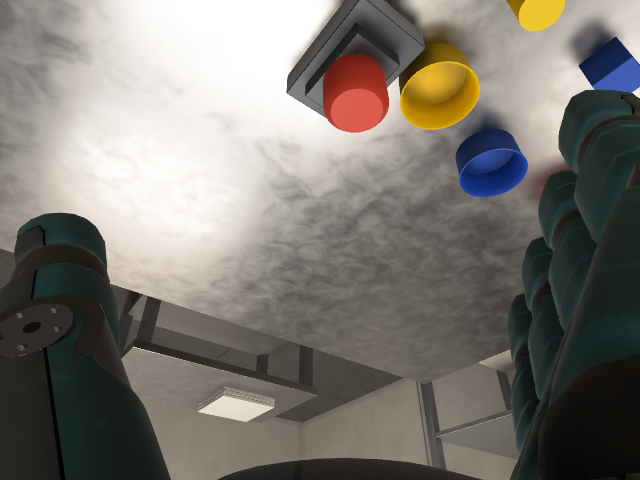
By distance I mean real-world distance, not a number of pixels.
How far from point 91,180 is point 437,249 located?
778 mm

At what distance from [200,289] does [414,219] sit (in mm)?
605

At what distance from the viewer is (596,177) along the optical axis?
0.363 ft

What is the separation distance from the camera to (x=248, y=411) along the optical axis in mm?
2438

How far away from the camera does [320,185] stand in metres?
0.92

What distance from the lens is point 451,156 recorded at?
0.86 meters

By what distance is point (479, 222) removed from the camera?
101.5cm

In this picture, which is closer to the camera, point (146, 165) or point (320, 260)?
point (146, 165)

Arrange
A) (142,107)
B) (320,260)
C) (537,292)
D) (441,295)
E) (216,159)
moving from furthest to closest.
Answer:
(441,295) > (320,260) > (216,159) > (142,107) > (537,292)

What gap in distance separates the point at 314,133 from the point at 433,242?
424mm

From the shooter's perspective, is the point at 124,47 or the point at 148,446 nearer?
the point at 148,446

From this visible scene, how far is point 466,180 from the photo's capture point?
2.858ft

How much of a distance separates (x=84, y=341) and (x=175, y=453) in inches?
175.53

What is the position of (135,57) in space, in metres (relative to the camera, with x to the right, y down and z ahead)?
(-0.287, -0.284, 0.704)

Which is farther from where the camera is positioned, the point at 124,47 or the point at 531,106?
the point at 531,106

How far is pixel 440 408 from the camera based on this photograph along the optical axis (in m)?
3.52

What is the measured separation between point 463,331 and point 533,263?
133.8 centimetres

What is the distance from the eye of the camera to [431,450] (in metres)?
2.32

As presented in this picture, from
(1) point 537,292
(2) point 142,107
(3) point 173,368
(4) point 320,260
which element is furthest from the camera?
(3) point 173,368

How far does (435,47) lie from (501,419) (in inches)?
76.54

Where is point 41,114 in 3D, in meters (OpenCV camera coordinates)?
(-0.483, -0.218, 0.785)

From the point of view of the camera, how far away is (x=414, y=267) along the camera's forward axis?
3.774 ft

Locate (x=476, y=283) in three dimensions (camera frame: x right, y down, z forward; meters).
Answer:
(0.419, 0.116, 1.210)
